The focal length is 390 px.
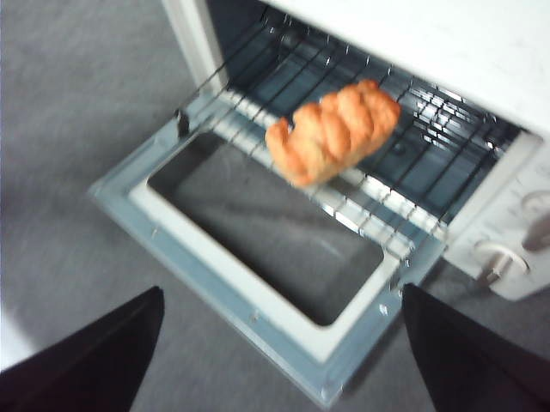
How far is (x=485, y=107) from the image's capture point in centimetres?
19.0

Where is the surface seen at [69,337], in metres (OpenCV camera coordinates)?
(-0.049, 0.030, 0.089)

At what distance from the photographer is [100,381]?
0.288 ft

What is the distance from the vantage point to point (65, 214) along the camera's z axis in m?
0.411

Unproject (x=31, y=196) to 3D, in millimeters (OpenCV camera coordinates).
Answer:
(-272, -8, 423)

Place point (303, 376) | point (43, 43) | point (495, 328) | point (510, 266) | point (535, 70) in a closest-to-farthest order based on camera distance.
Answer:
point (535, 70), point (510, 266), point (303, 376), point (495, 328), point (43, 43)

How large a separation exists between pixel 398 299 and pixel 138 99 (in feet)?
1.230

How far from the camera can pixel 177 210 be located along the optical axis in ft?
1.332

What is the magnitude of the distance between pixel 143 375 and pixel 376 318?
245 mm

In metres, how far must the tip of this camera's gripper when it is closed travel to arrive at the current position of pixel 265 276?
0.248

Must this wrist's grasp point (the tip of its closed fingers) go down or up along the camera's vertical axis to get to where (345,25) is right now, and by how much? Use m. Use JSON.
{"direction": "up", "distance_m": 0.129}

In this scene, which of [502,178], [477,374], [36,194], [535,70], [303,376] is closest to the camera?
[477,374]

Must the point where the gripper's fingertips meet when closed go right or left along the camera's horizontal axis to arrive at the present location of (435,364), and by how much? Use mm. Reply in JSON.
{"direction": "right", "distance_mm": 38}

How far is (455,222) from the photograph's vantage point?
285mm

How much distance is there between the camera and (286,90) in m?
0.437

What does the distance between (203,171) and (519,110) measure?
0.313 m

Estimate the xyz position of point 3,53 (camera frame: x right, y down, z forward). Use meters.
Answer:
(-0.382, -0.208, 0.529)

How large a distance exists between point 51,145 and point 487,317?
1.602 feet

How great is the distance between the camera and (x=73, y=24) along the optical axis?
54.4cm

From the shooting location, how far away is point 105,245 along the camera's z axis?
0.393m

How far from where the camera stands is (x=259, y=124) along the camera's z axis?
1.326 feet

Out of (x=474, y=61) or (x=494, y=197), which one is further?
(x=494, y=197)

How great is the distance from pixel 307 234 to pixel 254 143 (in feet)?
0.373

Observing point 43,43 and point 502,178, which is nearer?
point 502,178

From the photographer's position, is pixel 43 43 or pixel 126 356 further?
pixel 43 43

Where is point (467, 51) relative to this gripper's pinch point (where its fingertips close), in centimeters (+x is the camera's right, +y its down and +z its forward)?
(9.4, -10.8, 7.5)

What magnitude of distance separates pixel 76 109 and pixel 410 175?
39.7 cm
